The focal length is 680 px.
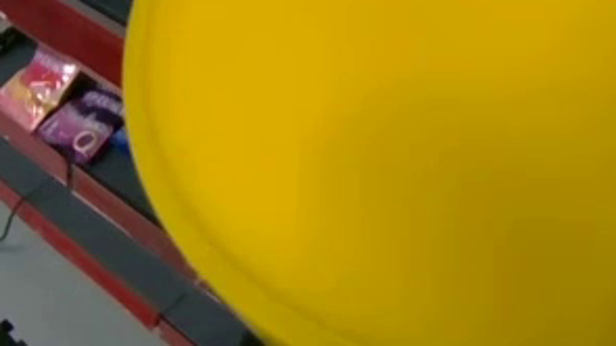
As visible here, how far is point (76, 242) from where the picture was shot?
54.59 inches

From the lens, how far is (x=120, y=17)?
45.3 centimetres

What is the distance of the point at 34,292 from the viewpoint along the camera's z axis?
1402mm

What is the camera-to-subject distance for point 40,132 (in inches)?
39.69

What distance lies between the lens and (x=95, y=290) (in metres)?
1.37

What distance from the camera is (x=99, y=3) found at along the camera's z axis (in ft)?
1.53

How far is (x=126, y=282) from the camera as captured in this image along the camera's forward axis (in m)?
1.31

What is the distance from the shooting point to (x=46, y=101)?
1.03 meters
